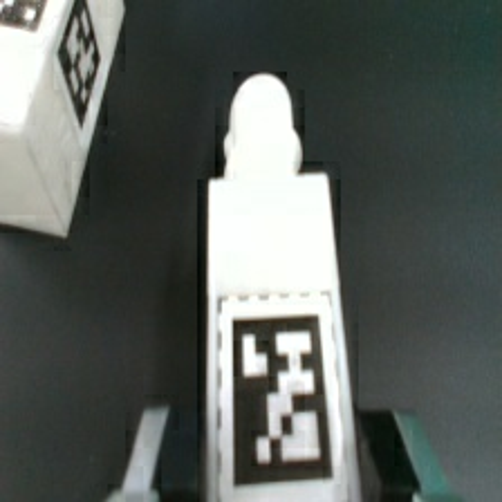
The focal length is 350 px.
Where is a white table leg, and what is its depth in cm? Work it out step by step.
Location: (274, 292)
Edges: (207, 289), (339, 289)
Apparent size = 339 − 207 = 132 px
Actual size ≈ 3.1 cm
Depth = focal length × actual size / apparent size = 350 × 3.1 / 132 = 8.2 cm
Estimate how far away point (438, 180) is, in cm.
13.3
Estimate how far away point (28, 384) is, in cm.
10.3
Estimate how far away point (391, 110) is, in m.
0.141
